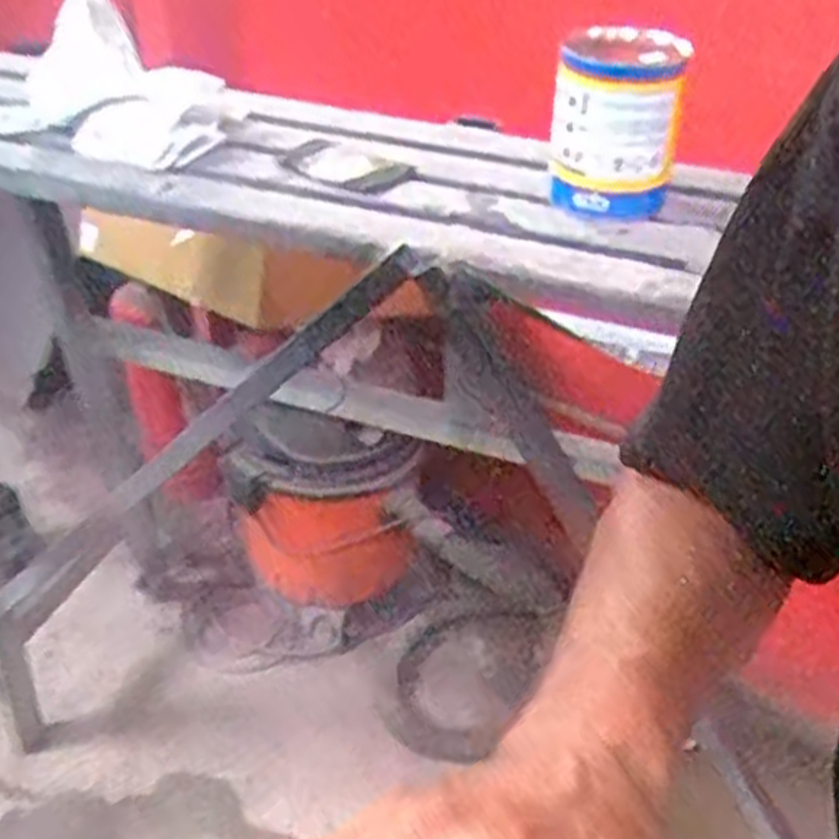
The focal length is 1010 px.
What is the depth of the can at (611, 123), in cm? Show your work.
Endpoints: (620, 25), (620, 220)
Physical span: about 16.6 cm
Span in the image = 220 - 25 = 195 px
Distance from the camera = focal length * physical span / span in the image = 1010 * 16.6 / 195 = 86.0 cm
